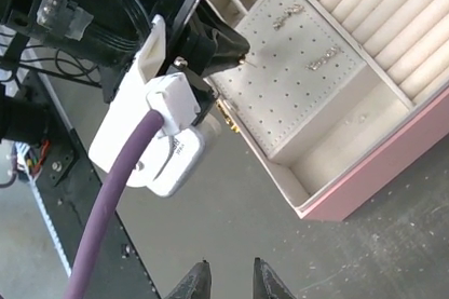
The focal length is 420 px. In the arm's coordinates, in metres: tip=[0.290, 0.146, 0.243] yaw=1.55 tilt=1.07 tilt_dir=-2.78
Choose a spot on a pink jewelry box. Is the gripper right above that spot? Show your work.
Pink jewelry box: pixel (382, 48)
Spot straight below the gripper: (393, 258)
Gap right in the picture ≈ 0.013 m (measured in the arm's xy plane; from this camera angle, the point appears left of the landing spot)
Gap up in the picture ≈ 0.144 m
Picture right, in the arm's axes = (cos(yaw), sin(yaw)) = (cos(1.55), sin(1.55)) = (0.021, 1.000)
Picture up, in the arm's axes = (-sin(yaw), cos(yaw)) = (-1.000, 0.021)
Move = gap right * picture right + gap up * picture up = 0.013 * (0.021, 1.000) + 0.144 * (-1.000, 0.021) = (-0.144, 0.016) m
Goal = tip + move = (0.290, 0.146) + (-0.144, 0.016) = (0.146, 0.162) m
Distance to move = sqrt((-0.144)^2 + 0.016^2) = 0.145 m
Lined up (within 0.02 m)? 0.145 >= 0.02, so no
